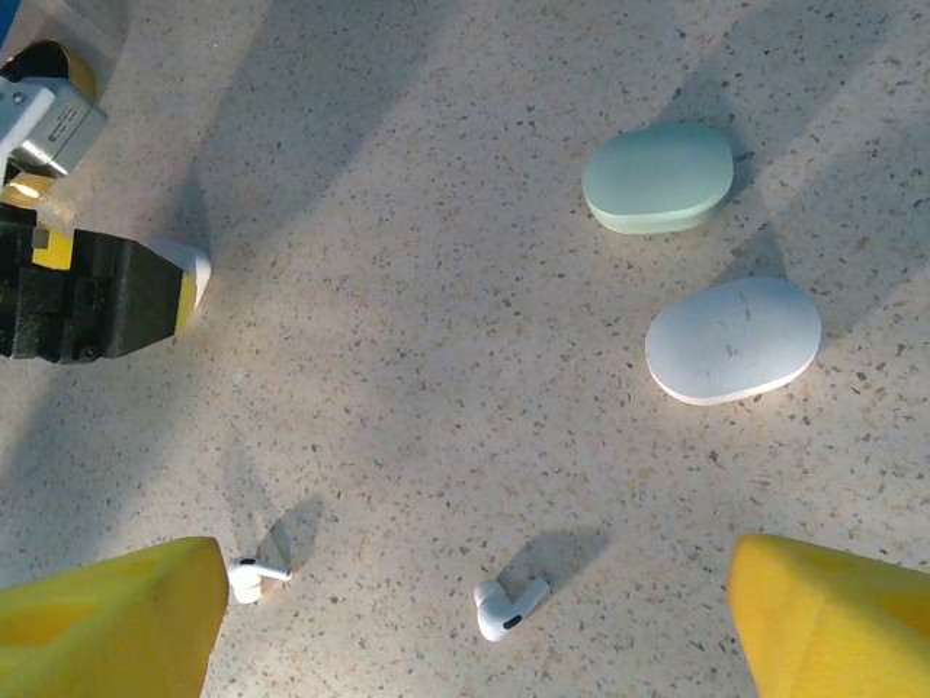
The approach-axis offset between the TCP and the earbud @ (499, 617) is 84 millimetres.
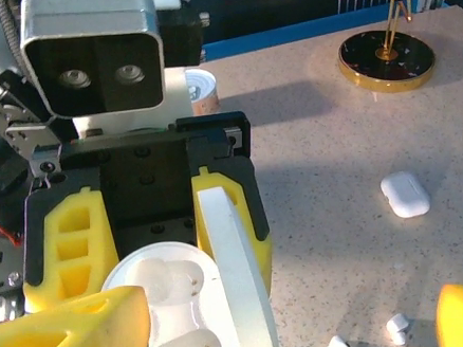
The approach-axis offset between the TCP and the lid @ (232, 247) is 25 millimetres.
